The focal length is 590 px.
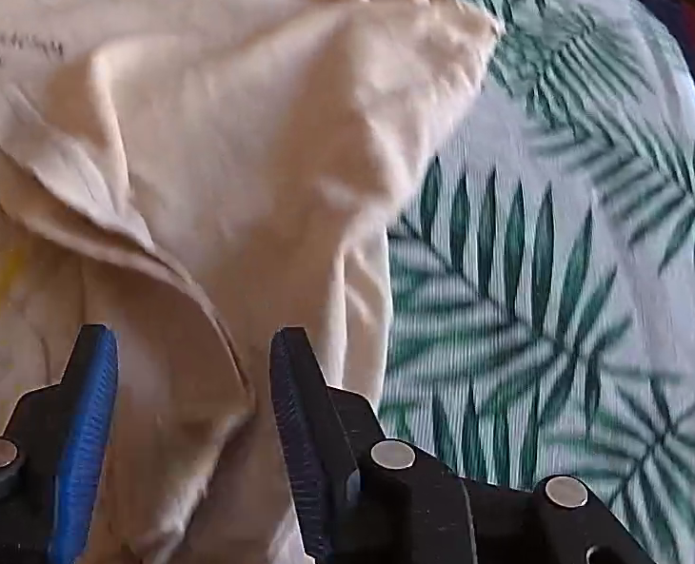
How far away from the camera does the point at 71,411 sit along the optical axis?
0.080 metres

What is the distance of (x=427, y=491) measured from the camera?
0.075 metres

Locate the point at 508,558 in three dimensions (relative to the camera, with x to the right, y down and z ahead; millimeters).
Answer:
(25, 39, 76)

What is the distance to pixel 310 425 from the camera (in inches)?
3.47

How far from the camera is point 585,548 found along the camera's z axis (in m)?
0.066

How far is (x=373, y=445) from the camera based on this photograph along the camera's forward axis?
84 mm

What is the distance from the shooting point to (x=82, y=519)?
7.0 cm

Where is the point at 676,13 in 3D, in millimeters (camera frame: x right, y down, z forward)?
(555, -383, 767)

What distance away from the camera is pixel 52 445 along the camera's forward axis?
2.87 inches

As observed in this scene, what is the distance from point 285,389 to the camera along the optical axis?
0.324ft

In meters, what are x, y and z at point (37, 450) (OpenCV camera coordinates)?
(-0.042, 0.025, 0.072)

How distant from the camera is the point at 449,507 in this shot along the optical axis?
0.238ft
